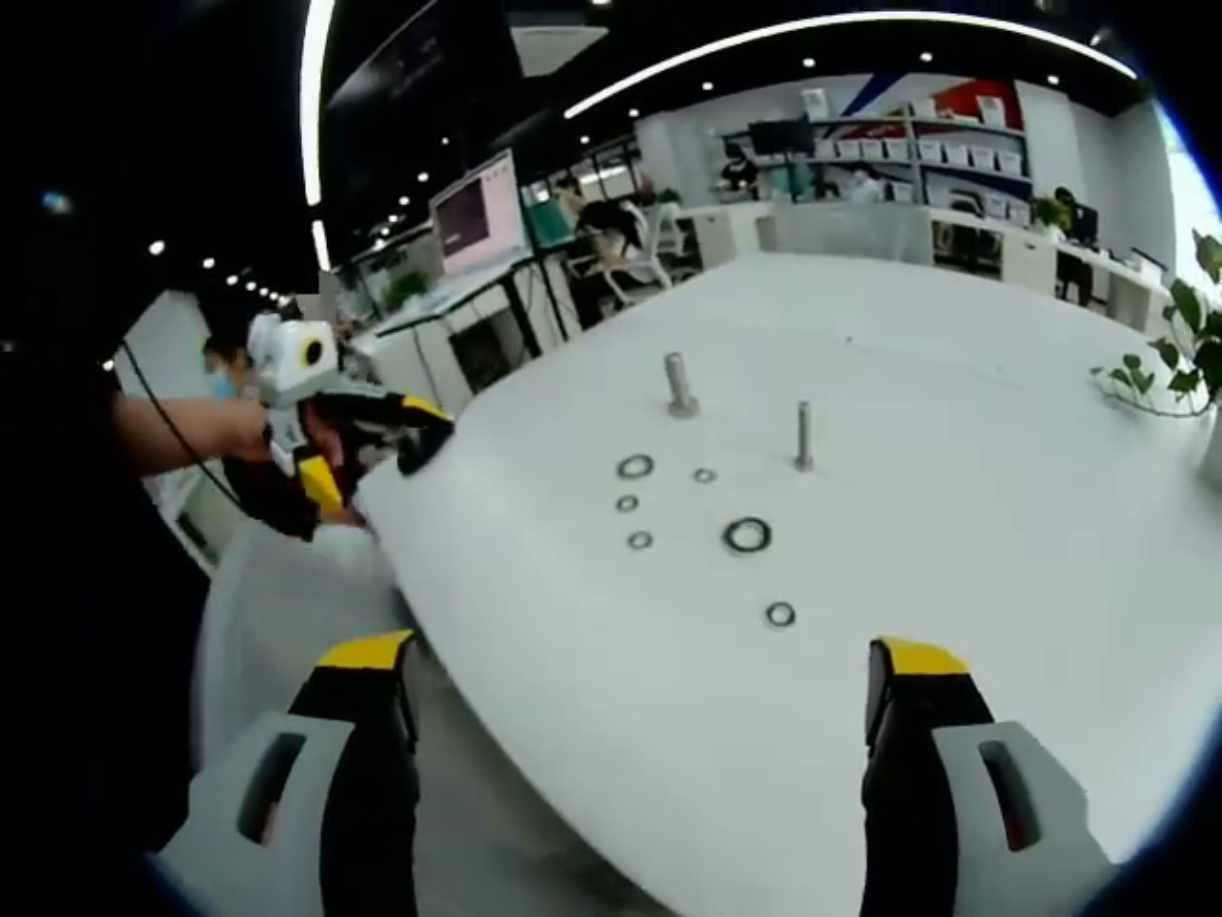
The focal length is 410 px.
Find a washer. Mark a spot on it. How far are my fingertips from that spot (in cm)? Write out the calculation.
Where the fingertips would meet: at (637, 652), depth ≈ 12.5 cm
Washer: at (749, 535), depth ≈ 28.1 cm
Ahead = object depth − fingertip depth = 28.1 − 12.5 = 15.6 cm
Right of the fingertips ≈ 8.5 cm
Down from the fingertips ≈ -1.2 cm
Total distance = √(ahead² + right² + down²) = √(15.6² + 8.5² + (-1.2)²) = 17.8 cm
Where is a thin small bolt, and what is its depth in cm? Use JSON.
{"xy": [684, 405], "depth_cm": 41.7}
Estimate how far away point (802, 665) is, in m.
0.194
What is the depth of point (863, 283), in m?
0.658
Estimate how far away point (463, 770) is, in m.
0.182
